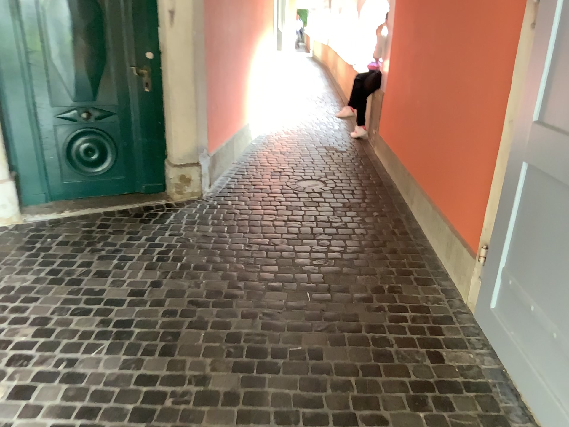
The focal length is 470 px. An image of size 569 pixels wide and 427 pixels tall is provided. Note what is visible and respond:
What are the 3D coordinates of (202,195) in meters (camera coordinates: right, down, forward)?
(-0.62, -0.14, 3.76)

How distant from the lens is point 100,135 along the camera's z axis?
140 inches

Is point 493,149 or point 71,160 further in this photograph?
point 71,160

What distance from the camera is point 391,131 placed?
436 cm

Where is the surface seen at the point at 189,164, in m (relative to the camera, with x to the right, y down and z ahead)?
(-0.70, -0.38, 3.66)

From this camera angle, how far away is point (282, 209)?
354 centimetres

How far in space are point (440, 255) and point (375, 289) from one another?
567 millimetres

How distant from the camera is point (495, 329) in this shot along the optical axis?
207 centimetres

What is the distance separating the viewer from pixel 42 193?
11.5 feet

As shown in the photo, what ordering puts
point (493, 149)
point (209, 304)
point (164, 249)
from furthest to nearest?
1. point (164, 249)
2. point (209, 304)
3. point (493, 149)

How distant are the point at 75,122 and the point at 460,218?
272 centimetres

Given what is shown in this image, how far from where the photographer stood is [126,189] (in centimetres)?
376

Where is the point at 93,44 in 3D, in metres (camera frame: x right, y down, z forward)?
(-1.30, -1.18, 3.30)

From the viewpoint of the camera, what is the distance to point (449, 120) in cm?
282

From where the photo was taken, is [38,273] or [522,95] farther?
[38,273]

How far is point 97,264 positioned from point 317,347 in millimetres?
1436

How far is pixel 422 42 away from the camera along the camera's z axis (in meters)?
3.42

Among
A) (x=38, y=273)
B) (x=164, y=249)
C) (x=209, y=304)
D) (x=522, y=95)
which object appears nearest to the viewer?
(x=522, y=95)

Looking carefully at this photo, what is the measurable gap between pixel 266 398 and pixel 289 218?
5.58 feet

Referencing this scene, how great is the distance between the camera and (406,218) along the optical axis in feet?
11.1

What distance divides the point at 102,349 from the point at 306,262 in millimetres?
1238

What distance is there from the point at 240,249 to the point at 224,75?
81.5 inches

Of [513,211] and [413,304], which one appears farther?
[413,304]
